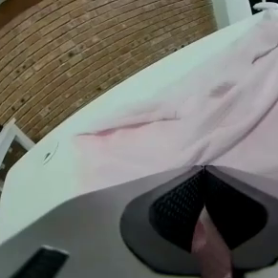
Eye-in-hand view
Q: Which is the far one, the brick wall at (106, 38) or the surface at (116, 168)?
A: The brick wall at (106, 38).
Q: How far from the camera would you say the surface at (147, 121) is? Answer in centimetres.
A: Roughly 18.4 centimetres from the viewpoint.
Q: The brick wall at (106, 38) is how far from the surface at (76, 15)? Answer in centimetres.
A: Estimated: 27.7 centimetres.
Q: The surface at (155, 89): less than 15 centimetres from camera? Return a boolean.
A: false
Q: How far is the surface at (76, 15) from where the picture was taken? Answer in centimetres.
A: Maybe 84.2 centimetres.
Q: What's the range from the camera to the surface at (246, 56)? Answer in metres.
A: I'd estimate 0.160 metres.
